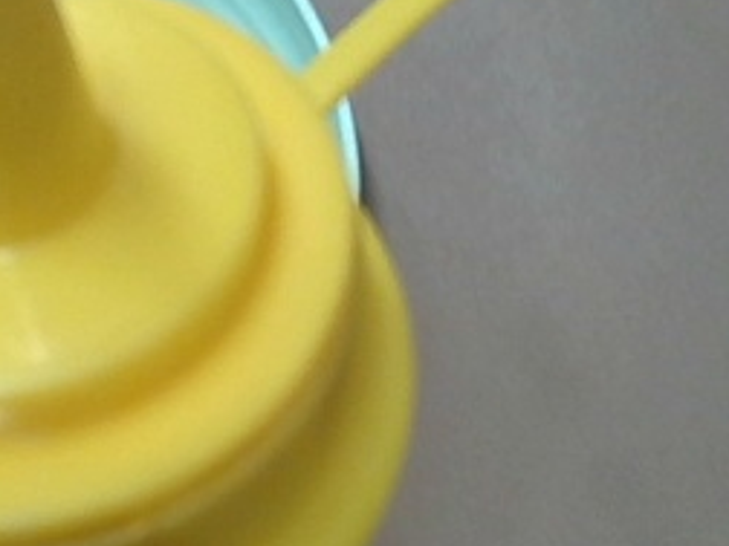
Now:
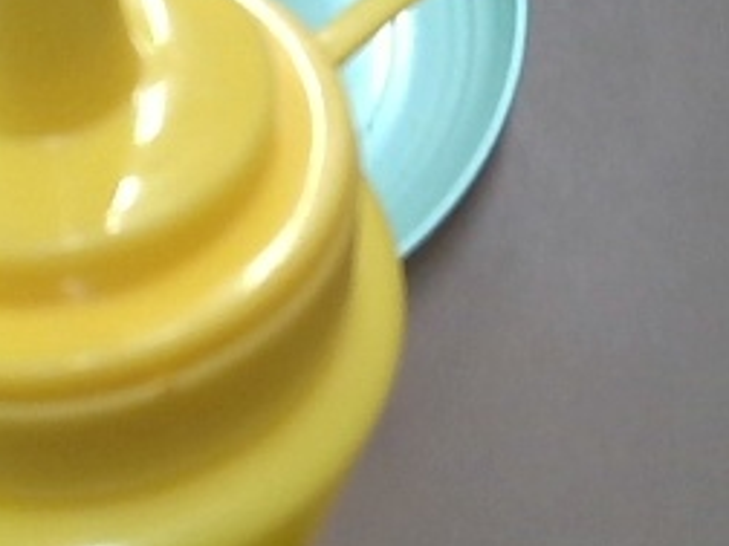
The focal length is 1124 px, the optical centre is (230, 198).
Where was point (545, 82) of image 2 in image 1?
[395, 122]
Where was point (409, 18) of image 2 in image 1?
hidden
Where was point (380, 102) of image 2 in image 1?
hidden
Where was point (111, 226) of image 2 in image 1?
moved
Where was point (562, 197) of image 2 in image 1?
[464, 246]
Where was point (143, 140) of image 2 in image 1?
moved
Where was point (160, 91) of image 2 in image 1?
moved
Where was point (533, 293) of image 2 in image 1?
[475, 369]
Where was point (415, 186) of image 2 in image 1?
hidden
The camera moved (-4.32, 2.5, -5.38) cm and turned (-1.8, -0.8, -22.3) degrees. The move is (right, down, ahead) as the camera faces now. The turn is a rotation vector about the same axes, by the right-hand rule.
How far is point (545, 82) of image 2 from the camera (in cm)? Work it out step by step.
Match in image 1: (395, 122)
Lens distortion: small
Without the rotation = (395, 122) rotated by (1.8, 0.8, 22.3) degrees = (434, 159)
Disparity in x = 434 - 545 = -111 px
Pixels from centre = 434 - 230 = 204 px
Depth = (focal length * move right - pixels from centre * move ahead) / disparity = (1124 * (-4.32) - 204 * (-5.38)) / (-111) = (-4855.68 - (-1097.52)) / (-111) = -3758.16 / (-111) = 33.9 cm
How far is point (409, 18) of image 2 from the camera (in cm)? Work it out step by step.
Match in image 1: hidden, so can't triangulate
Depth by eye ~ 34.5 cm
